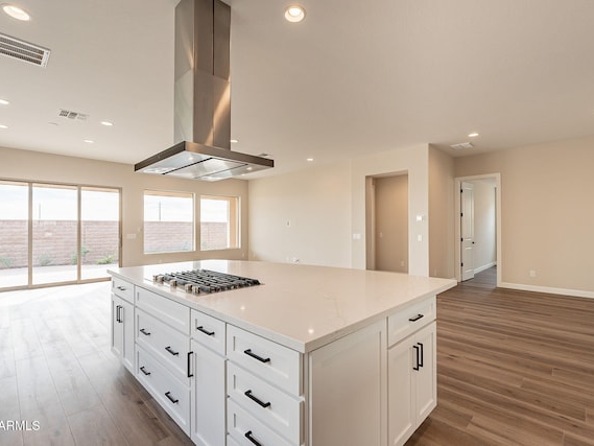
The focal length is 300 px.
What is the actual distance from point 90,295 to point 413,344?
599cm

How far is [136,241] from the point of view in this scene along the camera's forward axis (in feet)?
24.0

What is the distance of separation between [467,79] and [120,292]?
389cm

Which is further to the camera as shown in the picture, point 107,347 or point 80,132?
point 80,132

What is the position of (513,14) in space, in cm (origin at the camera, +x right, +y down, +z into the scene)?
(153, -148, 209)

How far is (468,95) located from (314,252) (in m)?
5.04

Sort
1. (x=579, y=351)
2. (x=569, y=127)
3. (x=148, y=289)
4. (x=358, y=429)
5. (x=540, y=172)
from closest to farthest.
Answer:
(x=358, y=429) → (x=148, y=289) → (x=579, y=351) → (x=569, y=127) → (x=540, y=172)

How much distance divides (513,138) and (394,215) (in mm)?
3143

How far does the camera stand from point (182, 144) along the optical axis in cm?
180

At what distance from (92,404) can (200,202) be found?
682 centimetres

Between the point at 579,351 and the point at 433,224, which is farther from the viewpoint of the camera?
the point at 433,224

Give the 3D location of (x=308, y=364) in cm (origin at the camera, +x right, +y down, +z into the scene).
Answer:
(4, 50, 104)

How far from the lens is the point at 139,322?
2.23 meters

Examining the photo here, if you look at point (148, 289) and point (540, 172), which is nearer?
point (148, 289)

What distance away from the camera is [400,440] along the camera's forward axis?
1.55m

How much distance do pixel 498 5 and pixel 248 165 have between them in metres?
2.04

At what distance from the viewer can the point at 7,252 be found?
19.0 ft

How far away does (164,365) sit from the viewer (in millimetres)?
1916

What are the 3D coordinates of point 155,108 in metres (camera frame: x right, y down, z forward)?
(-1.80, -1.46, 3.78)

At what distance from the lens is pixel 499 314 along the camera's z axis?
4.06m

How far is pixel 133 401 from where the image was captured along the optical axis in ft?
7.15

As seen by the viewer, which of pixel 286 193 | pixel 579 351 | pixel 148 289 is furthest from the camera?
pixel 286 193

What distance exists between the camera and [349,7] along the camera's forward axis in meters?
2.02
